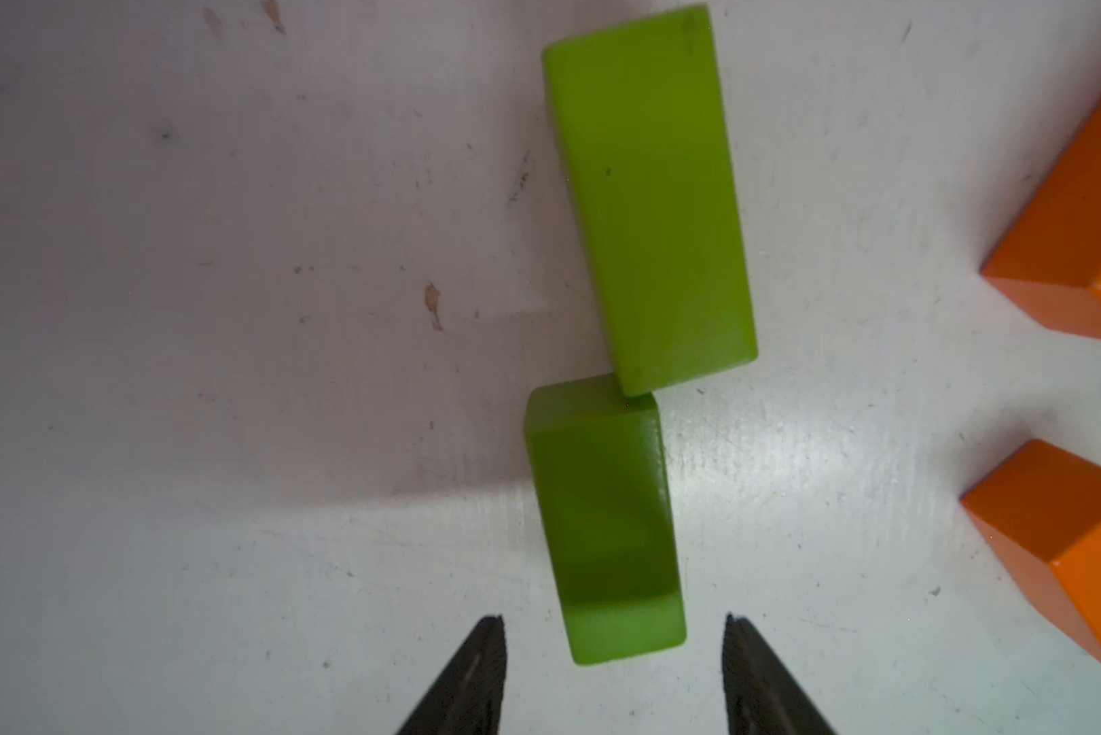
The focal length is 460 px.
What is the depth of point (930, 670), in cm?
16.4
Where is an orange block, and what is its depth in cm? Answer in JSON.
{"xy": [1071, 525], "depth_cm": 11.9}
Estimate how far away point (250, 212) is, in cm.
10.4
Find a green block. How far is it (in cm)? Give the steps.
Position in the image: (632, 77)
Edges: (579, 220), (733, 183)
Span in the image = sqrt((733 - 579)^2 + (220 - 183)^2) = 158 px
Physical span ≈ 2.9 cm
Depth = focal length * physical span / span in the image = 460 * 2.9 / 158 = 8.4 cm
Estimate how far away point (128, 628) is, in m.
0.13
